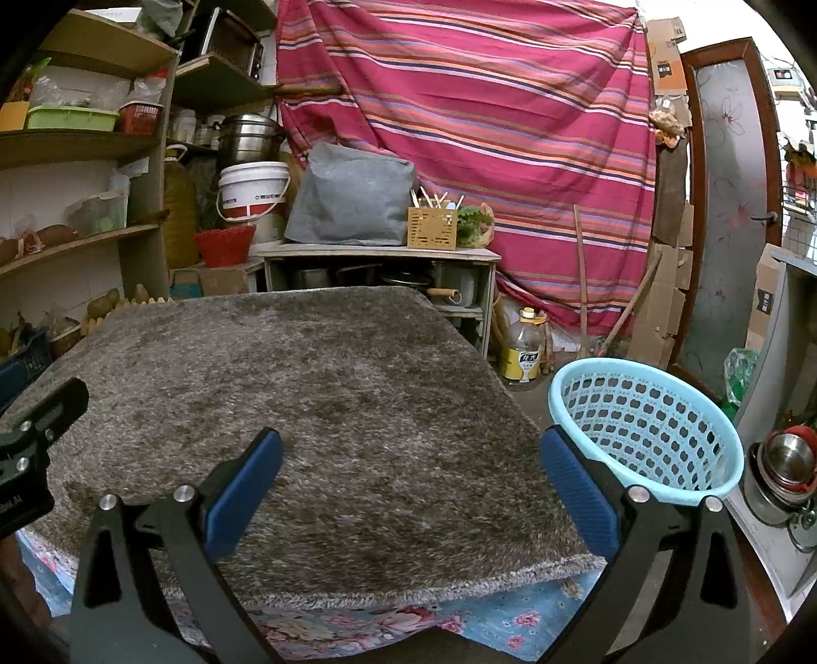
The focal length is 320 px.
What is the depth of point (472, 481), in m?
0.19
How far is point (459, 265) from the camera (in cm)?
100.7
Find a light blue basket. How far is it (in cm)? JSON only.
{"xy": [631, 416], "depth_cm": 35.3}
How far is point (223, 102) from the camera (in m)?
0.95
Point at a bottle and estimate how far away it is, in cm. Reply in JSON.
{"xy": [523, 351], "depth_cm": 118.0}
